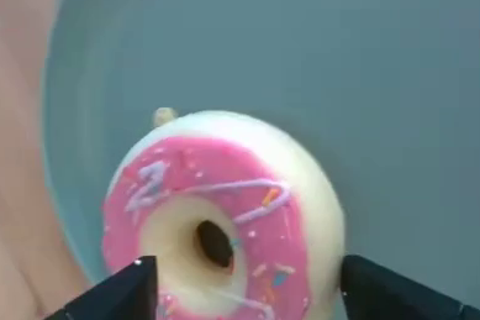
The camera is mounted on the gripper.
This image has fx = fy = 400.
fingertip offset to the tiny cream sprinkled donut at pixel [217, 181] ... Left: 1.1 cm / up: 2.7 cm / forward: 0.3 cm.
gripper lateral delta to the teal plate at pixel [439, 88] ... Right: 5.3 cm.
up-down alignment to the teal plate, tool frame ... Up: 4.9 cm.
